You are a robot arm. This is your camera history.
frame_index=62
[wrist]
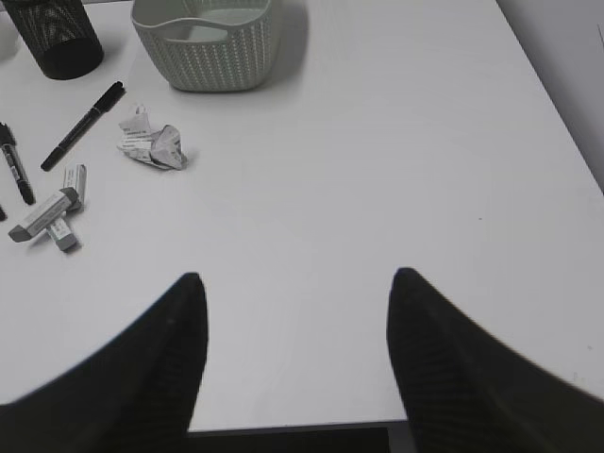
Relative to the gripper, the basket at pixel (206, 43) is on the left.
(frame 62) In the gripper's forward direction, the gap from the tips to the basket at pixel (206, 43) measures 39.9cm.
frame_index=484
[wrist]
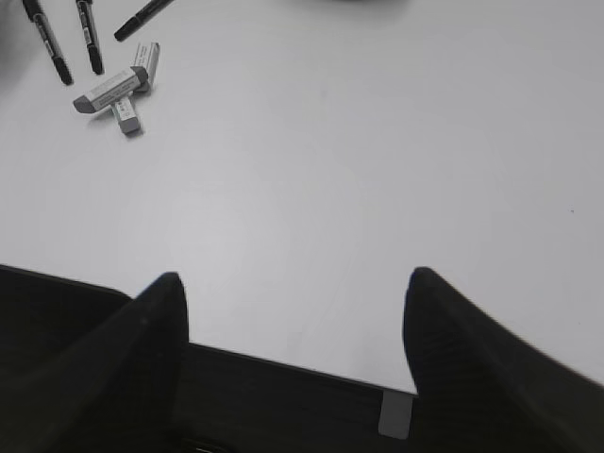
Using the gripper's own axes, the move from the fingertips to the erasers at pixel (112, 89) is 15.0cm left, 0.3cm up and 30.1cm forward.
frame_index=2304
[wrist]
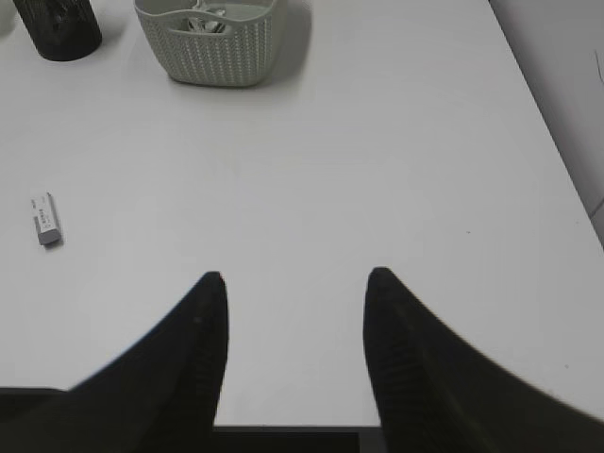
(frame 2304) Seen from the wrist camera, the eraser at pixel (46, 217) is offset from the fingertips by 21.3cm left.
